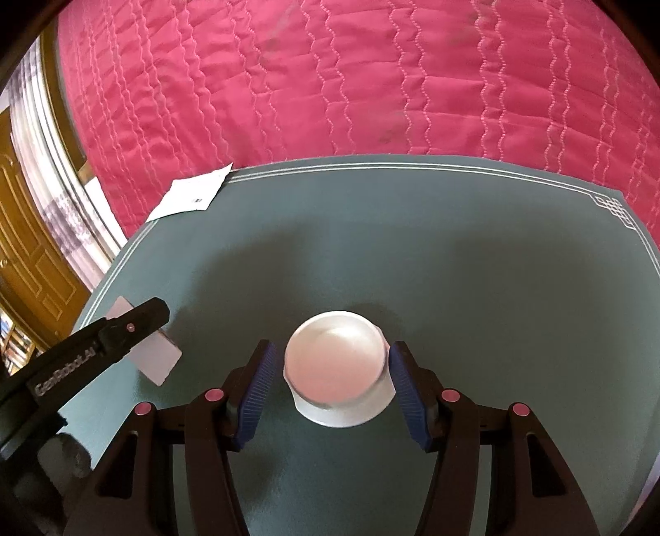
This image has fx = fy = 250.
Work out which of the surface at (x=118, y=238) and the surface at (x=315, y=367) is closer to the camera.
the surface at (x=315, y=367)

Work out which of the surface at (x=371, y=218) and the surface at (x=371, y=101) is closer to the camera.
the surface at (x=371, y=218)

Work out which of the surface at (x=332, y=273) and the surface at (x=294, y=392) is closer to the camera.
the surface at (x=294, y=392)

